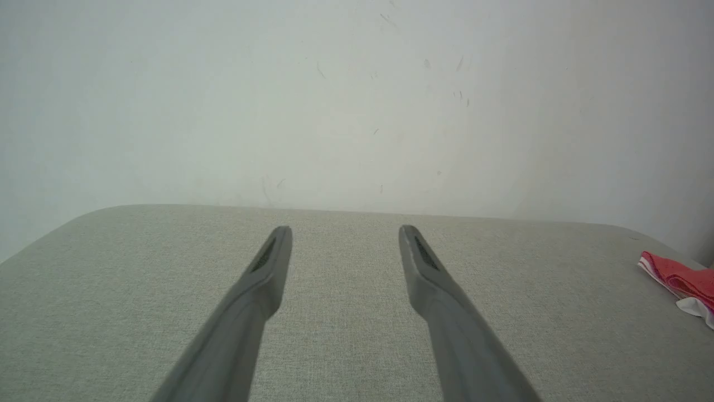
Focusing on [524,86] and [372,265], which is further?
[524,86]

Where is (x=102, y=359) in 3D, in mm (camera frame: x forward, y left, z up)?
(205, 198, -130)

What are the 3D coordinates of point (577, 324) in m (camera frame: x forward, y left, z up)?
(0.257, -0.214, -0.126)

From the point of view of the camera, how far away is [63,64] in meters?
0.496

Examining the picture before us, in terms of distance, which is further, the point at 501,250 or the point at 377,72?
the point at 377,72

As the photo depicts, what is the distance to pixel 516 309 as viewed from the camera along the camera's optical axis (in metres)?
0.272

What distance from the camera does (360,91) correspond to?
0.539 m

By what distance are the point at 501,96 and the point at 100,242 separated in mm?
711

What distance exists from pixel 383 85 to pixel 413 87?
0.060 metres

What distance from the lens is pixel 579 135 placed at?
23.29 inches

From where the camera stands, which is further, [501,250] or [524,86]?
[524,86]

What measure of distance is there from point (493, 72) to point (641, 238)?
380 millimetres

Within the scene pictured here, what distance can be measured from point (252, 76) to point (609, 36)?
0.692m

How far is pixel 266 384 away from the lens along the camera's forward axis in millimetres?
200

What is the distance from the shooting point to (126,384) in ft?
0.632

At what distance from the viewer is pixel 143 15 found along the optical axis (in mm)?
470

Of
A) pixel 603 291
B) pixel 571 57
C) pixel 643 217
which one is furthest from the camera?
pixel 643 217

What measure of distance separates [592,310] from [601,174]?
1.721ft

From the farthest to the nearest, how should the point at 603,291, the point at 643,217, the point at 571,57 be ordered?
the point at 643,217
the point at 571,57
the point at 603,291

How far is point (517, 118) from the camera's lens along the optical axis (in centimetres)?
57.1

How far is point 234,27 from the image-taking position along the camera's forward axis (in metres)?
0.485

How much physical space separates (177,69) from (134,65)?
0.080 metres

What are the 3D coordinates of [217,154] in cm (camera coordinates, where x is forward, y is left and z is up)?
(58.6, 29.3, 8.3)
